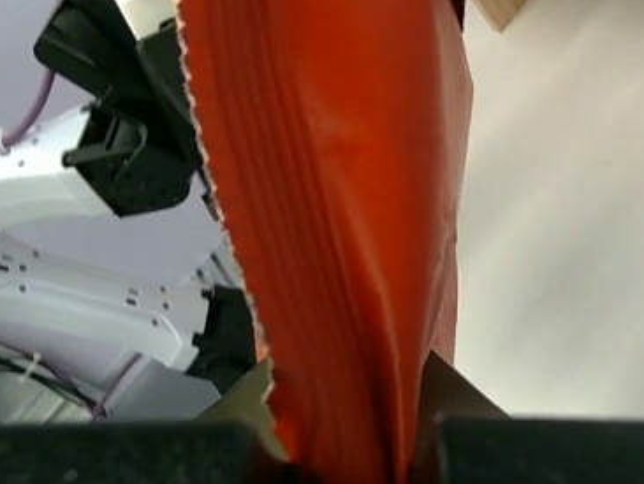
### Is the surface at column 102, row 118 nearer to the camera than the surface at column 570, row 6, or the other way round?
the surface at column 102, row 118

